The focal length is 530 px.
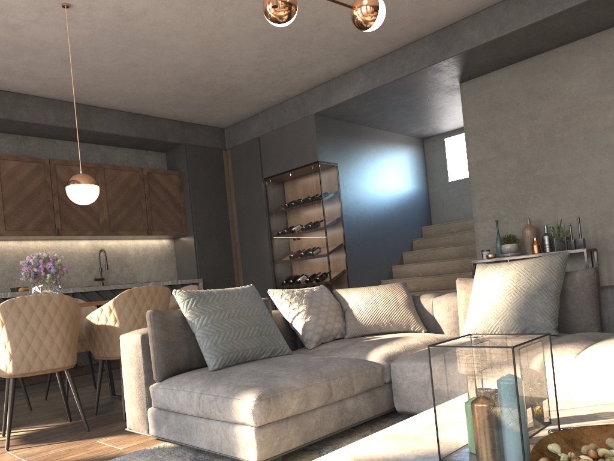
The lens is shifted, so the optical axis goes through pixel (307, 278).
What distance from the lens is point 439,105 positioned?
21.2 feet

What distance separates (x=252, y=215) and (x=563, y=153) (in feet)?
12.6

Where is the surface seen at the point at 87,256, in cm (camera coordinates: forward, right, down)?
(647, -269, -27)

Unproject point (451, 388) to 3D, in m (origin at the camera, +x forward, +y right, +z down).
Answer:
(1.16, 0.31, 0.24)

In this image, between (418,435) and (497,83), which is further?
(497,83)

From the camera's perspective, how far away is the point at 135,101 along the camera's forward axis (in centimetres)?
617

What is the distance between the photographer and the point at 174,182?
23.1 feet

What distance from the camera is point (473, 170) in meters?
5.72

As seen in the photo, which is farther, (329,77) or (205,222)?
(205,222)

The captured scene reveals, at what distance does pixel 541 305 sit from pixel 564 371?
0.67 m

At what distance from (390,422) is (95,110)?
208 inches

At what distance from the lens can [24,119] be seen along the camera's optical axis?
18.4ft

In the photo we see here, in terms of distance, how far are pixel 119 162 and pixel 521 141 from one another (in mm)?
4844

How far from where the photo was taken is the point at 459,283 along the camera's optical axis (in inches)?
126

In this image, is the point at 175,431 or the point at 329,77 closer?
the point at 175,431

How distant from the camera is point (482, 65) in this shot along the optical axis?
532 cm

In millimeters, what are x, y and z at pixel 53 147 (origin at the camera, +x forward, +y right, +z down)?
(6284, -3014, -1555)

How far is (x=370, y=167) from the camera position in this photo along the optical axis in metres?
7.01

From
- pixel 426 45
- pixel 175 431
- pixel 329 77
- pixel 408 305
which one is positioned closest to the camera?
pixel 175 431

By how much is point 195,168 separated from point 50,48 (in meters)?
2.57

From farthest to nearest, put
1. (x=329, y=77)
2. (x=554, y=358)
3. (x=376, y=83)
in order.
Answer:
(x=329, y=77) → (x=376, y=83) → (x=554, y=358)

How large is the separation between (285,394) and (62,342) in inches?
63.6

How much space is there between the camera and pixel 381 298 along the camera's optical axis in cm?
343
